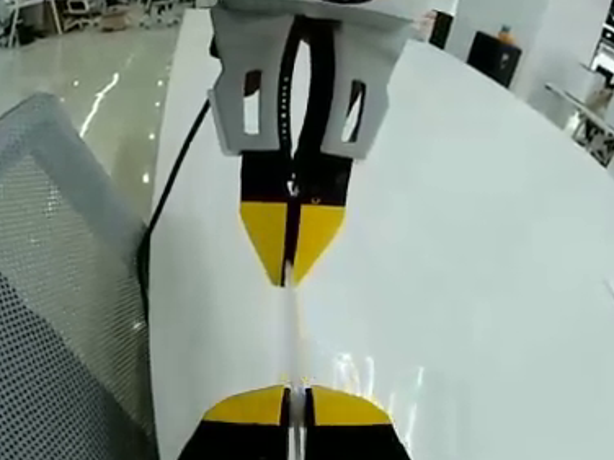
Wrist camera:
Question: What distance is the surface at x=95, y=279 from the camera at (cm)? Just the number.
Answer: 23.8

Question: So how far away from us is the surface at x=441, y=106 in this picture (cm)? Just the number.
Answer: 72.8

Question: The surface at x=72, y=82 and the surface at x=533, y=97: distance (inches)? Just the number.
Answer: 150.1

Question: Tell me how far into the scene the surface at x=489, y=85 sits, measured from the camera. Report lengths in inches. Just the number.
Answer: 42.4

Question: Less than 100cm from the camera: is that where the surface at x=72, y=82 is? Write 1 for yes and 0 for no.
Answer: 0

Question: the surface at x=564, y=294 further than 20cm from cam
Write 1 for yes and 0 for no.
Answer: 1

